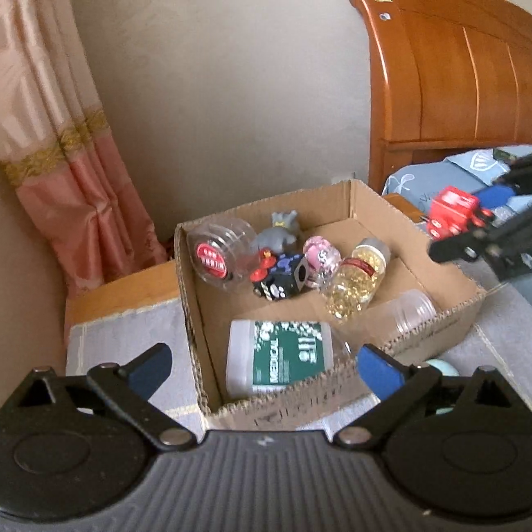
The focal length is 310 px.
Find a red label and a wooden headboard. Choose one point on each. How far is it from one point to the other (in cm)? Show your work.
Red label: pixel (212, 261), depth ≈ 32.5 cm
Wooden headboard: pixel (465, 74), depth ≈ 62.2 cm
Gap across the image ≈ 88.7 cm
Depth gap = 62.2 − 32.5 = 29.7 cm
Total distance = √(gap across the image² + depth gap²) = √(88.7² + 29.7²) = 93.5 cm
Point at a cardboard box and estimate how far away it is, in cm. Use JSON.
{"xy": [346, 213], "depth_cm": 42.9}
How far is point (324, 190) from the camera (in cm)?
39.4
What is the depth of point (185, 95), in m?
0.703
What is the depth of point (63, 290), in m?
0.616
